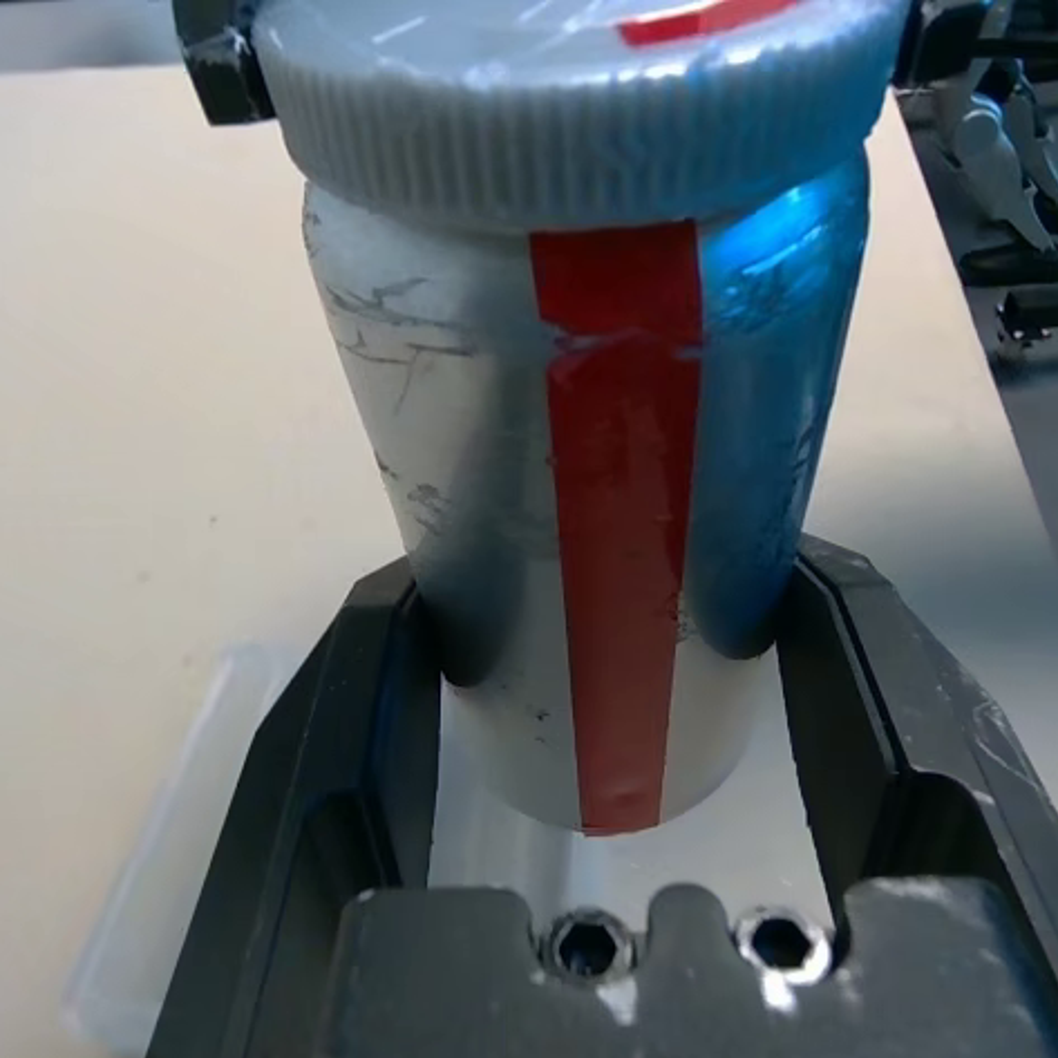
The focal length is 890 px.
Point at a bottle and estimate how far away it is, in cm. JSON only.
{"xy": [589, 211], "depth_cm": 6.2}
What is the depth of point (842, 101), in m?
0.063
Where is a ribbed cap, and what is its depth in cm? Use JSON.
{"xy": [475, 112], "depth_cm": 5.8}
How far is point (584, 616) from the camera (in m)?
0.095
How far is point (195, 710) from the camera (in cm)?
24.7
